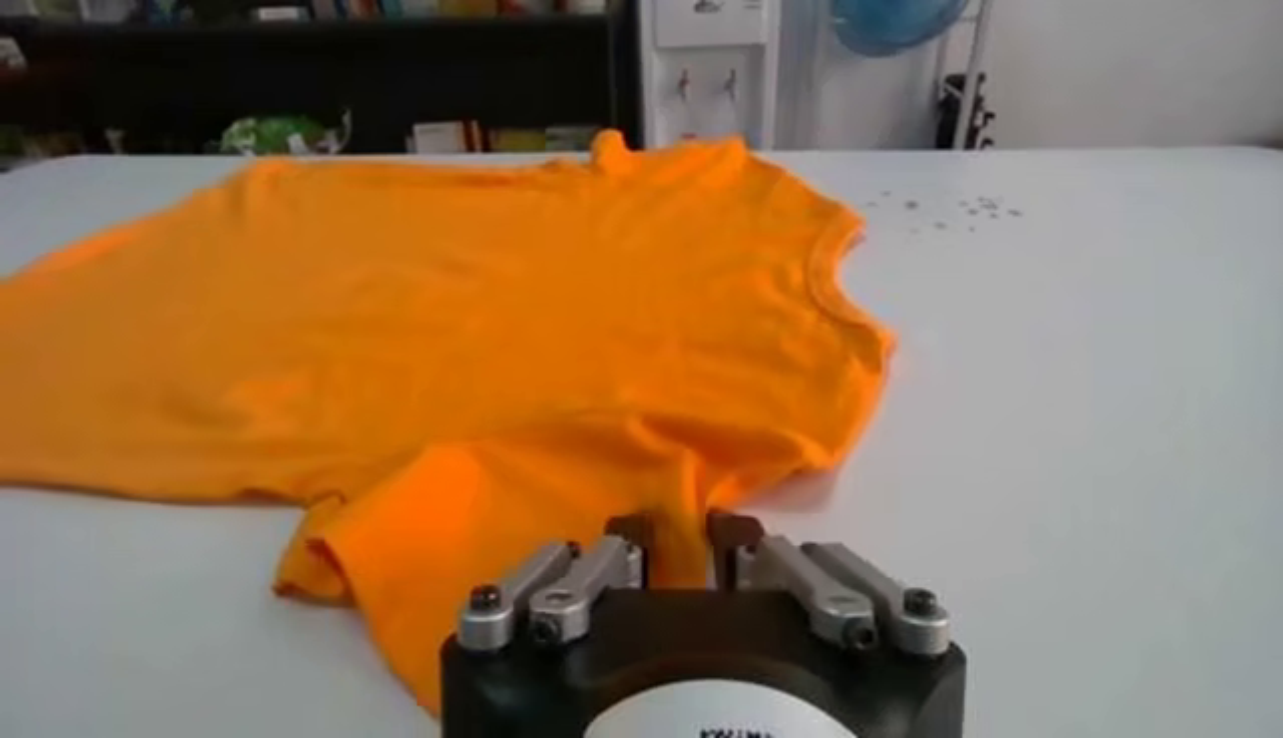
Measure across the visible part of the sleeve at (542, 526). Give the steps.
True span ~ 14.9 cm
Edges: (363, 612), (751, 428)
Apparent span = sqrt((751 - 363)**2 + (612 - 428)**2) = 429 px
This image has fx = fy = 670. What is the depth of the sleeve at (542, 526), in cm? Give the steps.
Distance from the camera = focal length * true span / apparent span = 670 * 14.9 / 429 = 23.3 cm
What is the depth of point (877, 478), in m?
0.255
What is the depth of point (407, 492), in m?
0.231
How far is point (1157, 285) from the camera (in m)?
0.376
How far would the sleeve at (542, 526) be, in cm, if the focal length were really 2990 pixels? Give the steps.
Distance from the camera = focal length * true span / apparent span = 2990 * 14.9 / 429 = 103.8 cm
